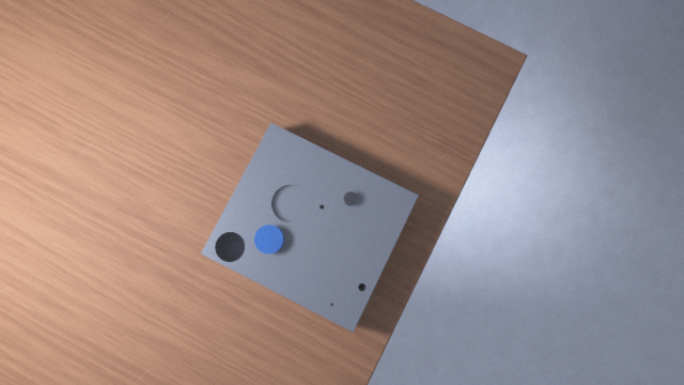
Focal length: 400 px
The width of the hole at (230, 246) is 38 millimetres.
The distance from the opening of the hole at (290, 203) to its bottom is 5 millimetres.
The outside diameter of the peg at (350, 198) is 18 millimetres.
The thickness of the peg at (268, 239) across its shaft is 36 millimetres.
